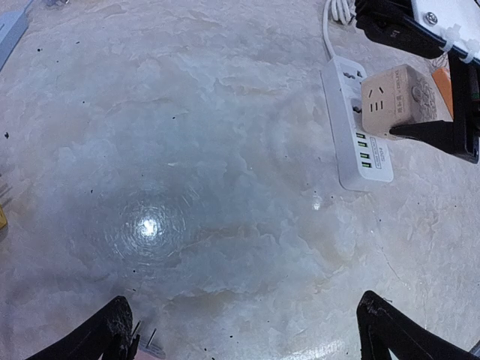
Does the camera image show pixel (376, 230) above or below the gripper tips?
In the camera image, pixel (376, 230) is above the gripper tips.
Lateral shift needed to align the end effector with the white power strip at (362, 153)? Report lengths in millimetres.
It comes to 116 millimetres right.
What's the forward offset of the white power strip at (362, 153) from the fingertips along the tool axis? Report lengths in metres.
Still 0.159 metres.
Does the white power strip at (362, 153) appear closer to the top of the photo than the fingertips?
Yes.
